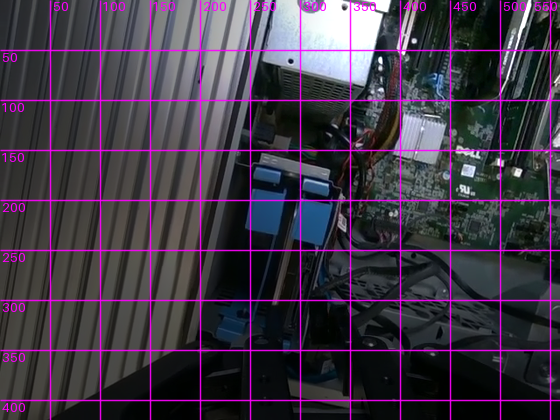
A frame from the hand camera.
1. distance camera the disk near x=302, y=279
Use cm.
22.5 cm
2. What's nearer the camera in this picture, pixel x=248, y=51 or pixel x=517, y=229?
pixel x=248, y=51
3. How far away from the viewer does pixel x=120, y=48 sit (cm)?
35.3 cm
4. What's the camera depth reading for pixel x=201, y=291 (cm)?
20.8 cm
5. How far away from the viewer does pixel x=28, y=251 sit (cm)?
36.7 cm
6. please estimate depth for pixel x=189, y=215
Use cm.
36.9 cm
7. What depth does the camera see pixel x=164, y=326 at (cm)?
37.7 cm
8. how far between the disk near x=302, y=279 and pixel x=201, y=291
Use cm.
6.4 cm
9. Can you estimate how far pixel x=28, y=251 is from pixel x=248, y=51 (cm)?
33.2 cm
